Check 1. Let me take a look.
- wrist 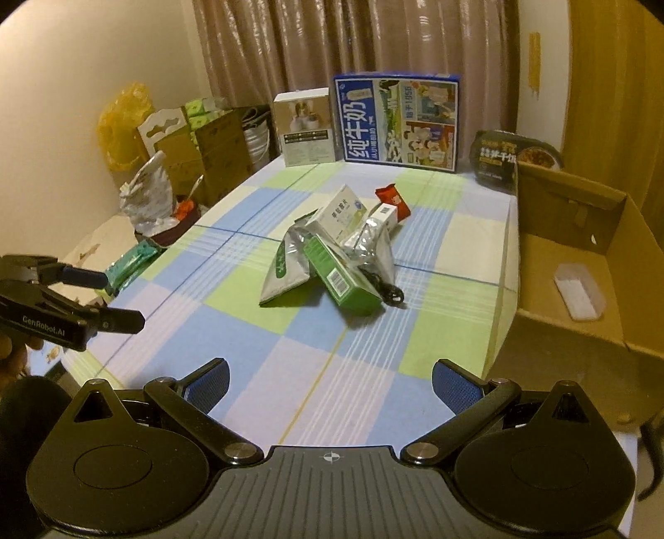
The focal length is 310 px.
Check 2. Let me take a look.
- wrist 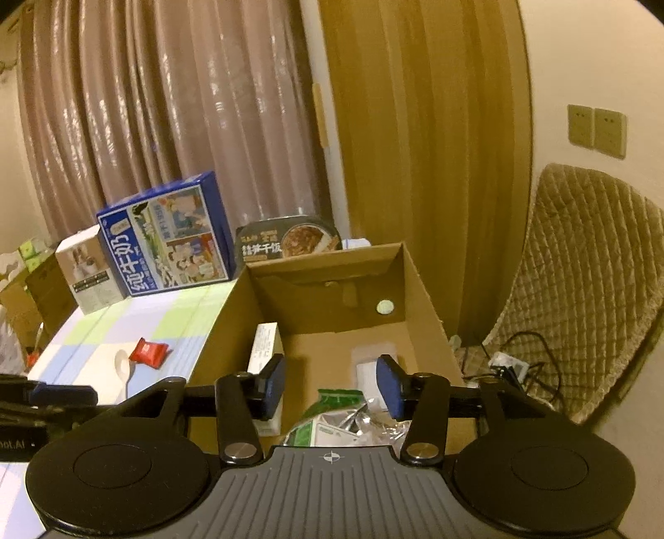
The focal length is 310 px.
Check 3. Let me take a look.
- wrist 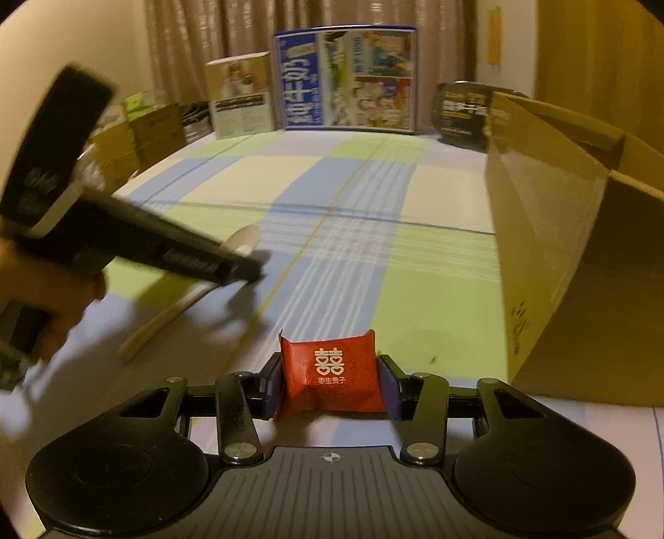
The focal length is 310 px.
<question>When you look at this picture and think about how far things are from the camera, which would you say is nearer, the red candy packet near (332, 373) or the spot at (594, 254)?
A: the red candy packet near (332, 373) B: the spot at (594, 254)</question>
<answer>B</answer>
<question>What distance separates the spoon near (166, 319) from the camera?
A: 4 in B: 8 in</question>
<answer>B</answer>
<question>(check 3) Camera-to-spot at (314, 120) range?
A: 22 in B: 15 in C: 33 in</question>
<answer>A</answer>
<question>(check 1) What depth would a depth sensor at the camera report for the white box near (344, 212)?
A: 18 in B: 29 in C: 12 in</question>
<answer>A</answer>
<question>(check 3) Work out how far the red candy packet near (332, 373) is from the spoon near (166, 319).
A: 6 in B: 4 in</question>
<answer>A</answer>
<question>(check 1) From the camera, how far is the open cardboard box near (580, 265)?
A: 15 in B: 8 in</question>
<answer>A</answer>
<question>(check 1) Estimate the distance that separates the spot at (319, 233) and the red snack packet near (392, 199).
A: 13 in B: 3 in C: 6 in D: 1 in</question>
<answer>C</answer>
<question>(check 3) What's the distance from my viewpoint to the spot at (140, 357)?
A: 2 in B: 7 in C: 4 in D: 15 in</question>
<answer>B</answer>
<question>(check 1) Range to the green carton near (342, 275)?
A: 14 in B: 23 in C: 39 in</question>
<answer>A</answer>
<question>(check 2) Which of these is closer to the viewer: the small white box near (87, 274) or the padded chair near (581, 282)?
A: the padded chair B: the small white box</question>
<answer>A</answer>
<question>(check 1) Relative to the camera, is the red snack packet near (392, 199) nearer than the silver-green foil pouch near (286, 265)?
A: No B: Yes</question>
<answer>A</answer>
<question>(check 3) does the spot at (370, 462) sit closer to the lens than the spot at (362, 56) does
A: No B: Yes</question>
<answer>B</answer>
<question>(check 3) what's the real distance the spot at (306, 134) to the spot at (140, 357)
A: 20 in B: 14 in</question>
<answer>A</answer>
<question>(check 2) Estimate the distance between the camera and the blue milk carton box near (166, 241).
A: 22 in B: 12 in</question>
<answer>A</answer>
